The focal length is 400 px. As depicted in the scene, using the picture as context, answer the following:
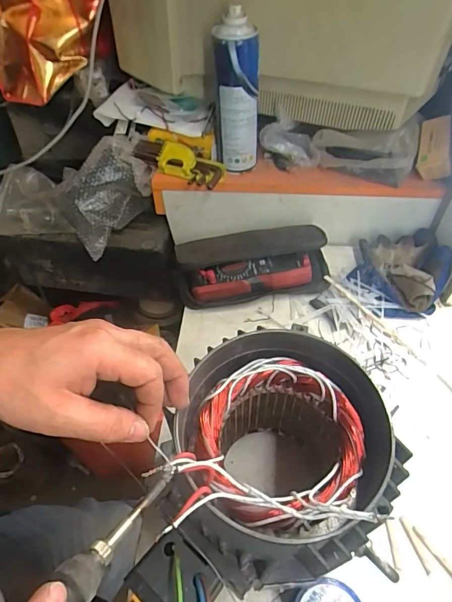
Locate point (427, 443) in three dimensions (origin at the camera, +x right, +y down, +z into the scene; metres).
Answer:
(0.244, 0.173, 0.487)

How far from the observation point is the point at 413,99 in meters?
0.524

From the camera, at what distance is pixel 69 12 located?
2.190 feet

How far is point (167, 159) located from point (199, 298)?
0.784 ft

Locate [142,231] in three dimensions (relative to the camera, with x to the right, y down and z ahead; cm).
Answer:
(-16.1, -13.3, 77.2)

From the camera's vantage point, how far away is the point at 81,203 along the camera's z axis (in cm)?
68.4

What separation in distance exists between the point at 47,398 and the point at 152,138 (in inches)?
21.65

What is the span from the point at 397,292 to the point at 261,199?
0.258 meters

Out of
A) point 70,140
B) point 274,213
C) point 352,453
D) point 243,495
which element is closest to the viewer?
point 243,495

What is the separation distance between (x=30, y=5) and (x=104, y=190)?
0.306 m

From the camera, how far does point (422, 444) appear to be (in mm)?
488

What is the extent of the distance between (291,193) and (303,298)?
0.174 metres

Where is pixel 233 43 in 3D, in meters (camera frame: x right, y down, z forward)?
(0.009, -0.331, 0.516)

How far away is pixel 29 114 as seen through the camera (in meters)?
0.776

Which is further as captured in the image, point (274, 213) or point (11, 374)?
point (274, 213)

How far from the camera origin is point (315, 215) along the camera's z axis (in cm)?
68.3

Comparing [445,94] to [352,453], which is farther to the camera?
[445,94]

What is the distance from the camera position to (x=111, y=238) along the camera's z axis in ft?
2.472

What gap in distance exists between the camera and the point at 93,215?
69.6 cm

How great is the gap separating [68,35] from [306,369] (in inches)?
26.79

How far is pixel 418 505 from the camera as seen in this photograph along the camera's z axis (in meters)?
0.447

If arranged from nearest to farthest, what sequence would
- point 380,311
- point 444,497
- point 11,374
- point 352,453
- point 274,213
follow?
point 11,374, point 352,453, point 444,497, point 380,311, point 274,213

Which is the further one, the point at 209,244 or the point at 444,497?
the point at 209,244
